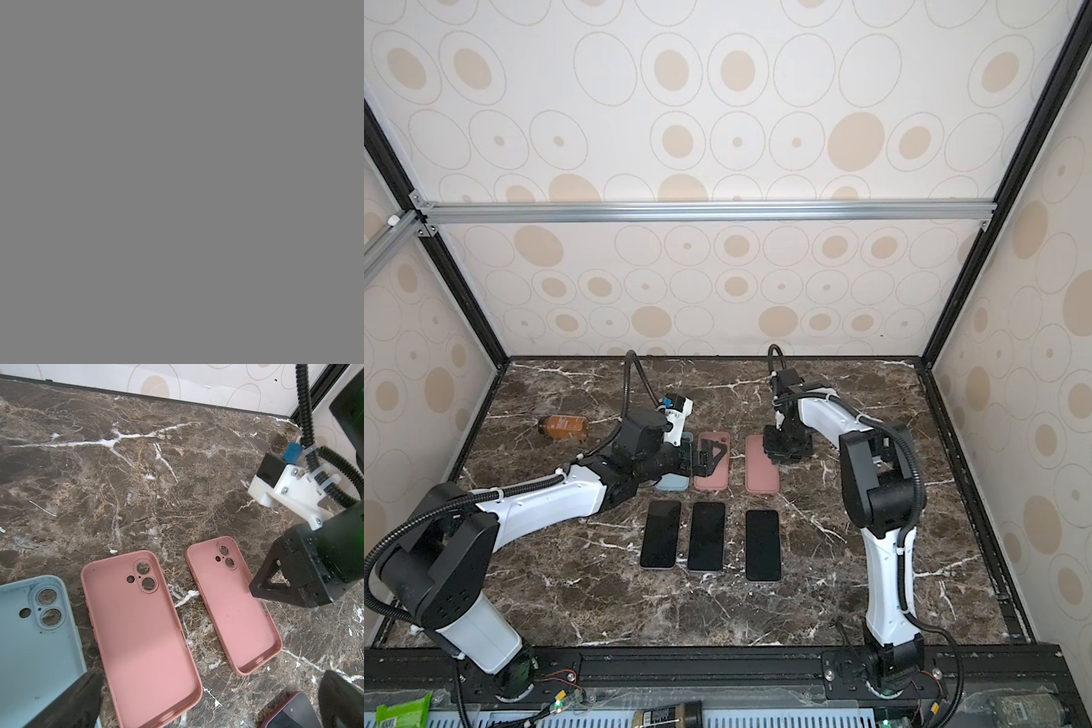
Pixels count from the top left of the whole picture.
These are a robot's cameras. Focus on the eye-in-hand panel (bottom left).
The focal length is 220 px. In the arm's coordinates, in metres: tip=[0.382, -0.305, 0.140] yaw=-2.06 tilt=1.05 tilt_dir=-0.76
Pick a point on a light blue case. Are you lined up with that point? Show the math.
Light blue case: pixel (6, 652)
Going straight down, the gripper lands at: (144, 693)
Error right in the picture ≈ -0.108 m
Error up in the picture ≈ 0.025 m
Picture right, in the arm's axes = (cos(yaw), sin(yaw)) = (cos(-2.06), sin(-2.06)) = (-0.470, -0.883)
Picture up, in the arm's axes = (-sin(yaw), cos(yaw)) = (0.883, -0.470)
Move = error right · picture right + error up · picture up = -0.108 · (-0.470, -0.883) + 0.025 · (0.883, -0.470) = (0.073, 0.084) m
New position = tip + move = (0.382, -0.305) + (0.073, 0.084) = (0.455, -0.221) m
Distance to move = √(0.073² + 0.084²) = 0.111 m
Lined up (within 0.02 m)? 0.111 ≥ 0.02, so no
